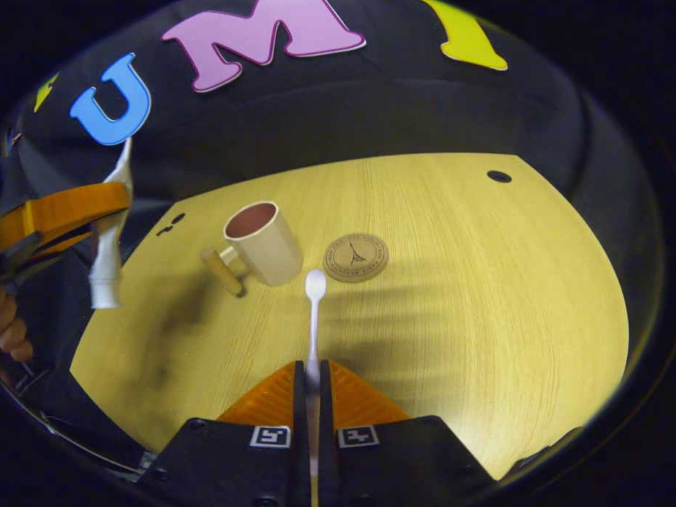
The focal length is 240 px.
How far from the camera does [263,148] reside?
488 millimetres

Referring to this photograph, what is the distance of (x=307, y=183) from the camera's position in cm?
51.0

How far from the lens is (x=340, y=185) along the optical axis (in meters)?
0.471

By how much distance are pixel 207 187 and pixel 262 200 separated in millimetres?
238

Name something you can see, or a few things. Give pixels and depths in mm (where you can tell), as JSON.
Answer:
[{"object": "coaster", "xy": [354, 257], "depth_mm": 318}, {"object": "cup", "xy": [263, 242], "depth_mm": 256}, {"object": "toothbrush", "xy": [314, 316]}]

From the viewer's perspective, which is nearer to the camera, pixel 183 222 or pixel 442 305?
pixel 442 305

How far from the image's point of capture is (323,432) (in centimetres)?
6.5

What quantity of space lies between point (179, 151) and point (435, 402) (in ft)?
2.409

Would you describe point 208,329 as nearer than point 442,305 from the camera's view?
No

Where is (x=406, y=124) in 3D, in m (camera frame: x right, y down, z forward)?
(0.159, -0.316, 0.424)

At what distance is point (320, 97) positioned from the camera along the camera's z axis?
14.67 inches

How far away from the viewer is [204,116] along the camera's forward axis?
0.378 meters

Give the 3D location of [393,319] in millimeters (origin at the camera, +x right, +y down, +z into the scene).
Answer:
(62, 80, 240)

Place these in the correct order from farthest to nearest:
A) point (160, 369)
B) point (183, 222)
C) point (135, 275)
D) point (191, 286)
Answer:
point (183, 222), point (135, 275), point (191, 286), point (160, 369)

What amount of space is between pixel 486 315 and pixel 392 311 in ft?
0.364

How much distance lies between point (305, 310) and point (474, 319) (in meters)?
0.199

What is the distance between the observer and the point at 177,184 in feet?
1.840

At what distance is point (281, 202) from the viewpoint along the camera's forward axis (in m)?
0.473
